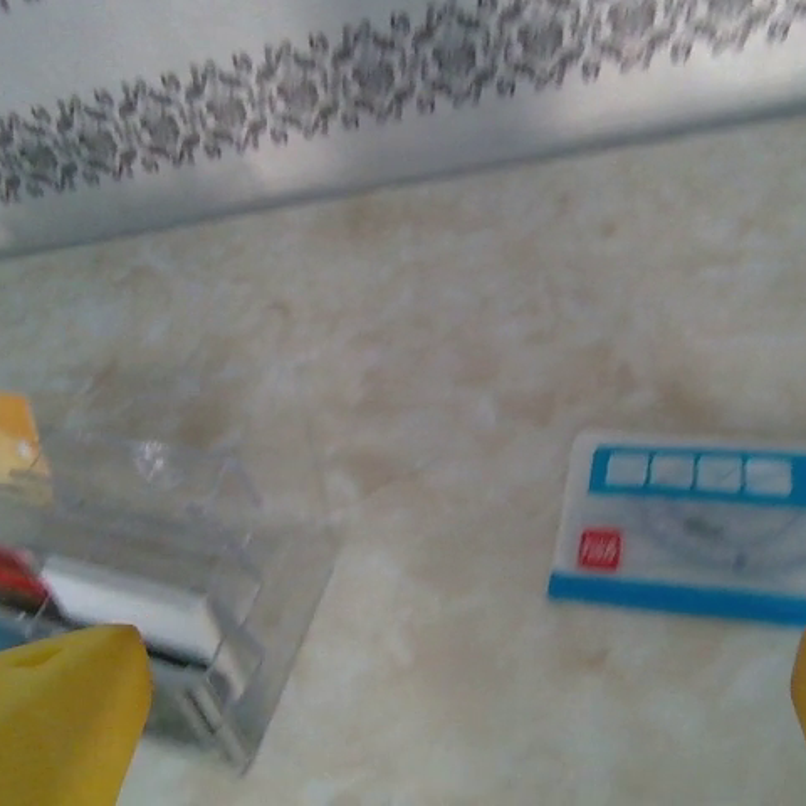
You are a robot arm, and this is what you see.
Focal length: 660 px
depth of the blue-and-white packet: 0.270 m
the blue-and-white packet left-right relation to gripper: right
